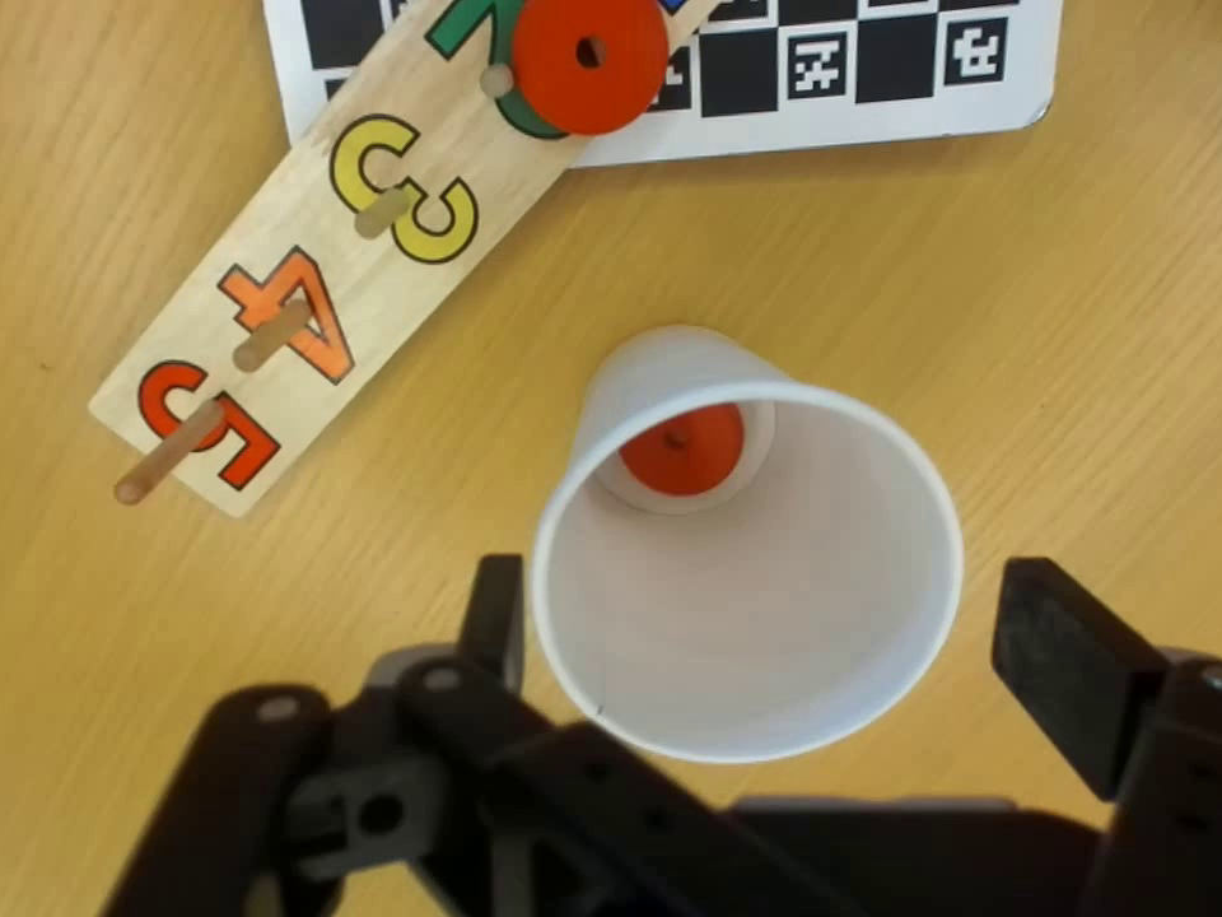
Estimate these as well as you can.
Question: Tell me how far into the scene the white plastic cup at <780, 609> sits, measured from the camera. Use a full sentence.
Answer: From the look of it, the white plastic cup at <780, 609> is 240 mm from the camera.

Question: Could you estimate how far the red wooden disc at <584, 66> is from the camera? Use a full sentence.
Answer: The distance between the lens and the red wooden disc at <584, 66> is 223 mm.

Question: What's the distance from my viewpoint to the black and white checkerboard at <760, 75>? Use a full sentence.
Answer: The picture puts the black and white checkerboard at <760, 75> at a depth of 240 mm.

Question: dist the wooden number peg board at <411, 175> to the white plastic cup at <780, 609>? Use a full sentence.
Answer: The segment joining the wooden number peg board at <411, 175> and the white plastic cup at <780, 609> has a length of 146 mm.

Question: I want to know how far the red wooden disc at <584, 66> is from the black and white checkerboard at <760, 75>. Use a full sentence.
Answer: Going straight from the red wooden disc at <584, 66> to the black and white checkerboard at <760, 75> covers 49 mm.

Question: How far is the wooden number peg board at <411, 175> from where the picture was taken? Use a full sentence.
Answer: The camera is separated from the wooden number peg board at <411, 175> by 239 mm.

